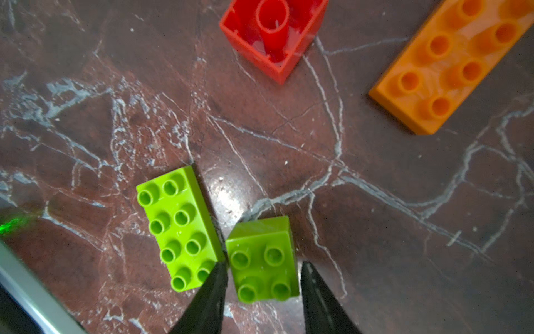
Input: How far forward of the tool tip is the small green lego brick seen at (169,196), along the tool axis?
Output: 1.9cm
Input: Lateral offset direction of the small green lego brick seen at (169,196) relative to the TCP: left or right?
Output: left
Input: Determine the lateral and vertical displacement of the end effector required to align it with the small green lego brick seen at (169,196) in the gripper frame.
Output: left: 5.0cm, up: 2.9cm
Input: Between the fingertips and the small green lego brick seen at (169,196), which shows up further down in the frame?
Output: the fingertips
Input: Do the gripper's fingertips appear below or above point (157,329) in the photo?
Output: above
